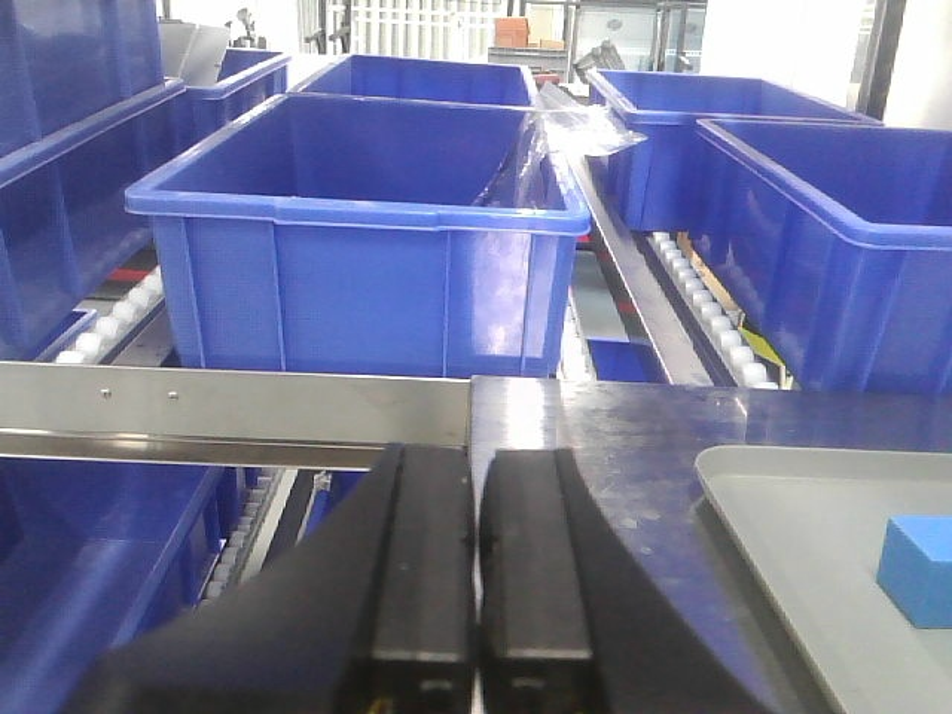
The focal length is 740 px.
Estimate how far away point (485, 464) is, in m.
0.464
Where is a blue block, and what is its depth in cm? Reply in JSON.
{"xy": [914, 576], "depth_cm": 32.3}
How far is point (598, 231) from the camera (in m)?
0.981
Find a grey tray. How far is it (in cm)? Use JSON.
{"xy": [805, 512], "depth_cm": 41.0}
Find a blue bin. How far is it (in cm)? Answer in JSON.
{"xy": [325, 238], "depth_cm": 56.0}
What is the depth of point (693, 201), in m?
1.024
